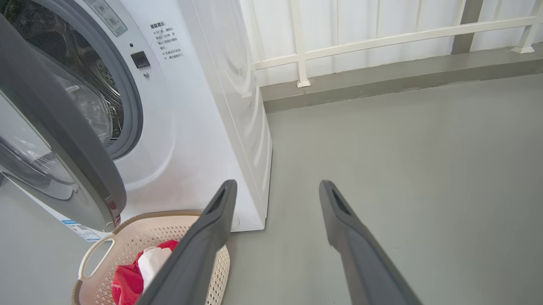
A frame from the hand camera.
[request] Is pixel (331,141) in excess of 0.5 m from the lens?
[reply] yes
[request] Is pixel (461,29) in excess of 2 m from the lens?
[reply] no
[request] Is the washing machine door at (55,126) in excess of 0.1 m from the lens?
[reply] yes
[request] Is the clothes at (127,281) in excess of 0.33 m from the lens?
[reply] yes
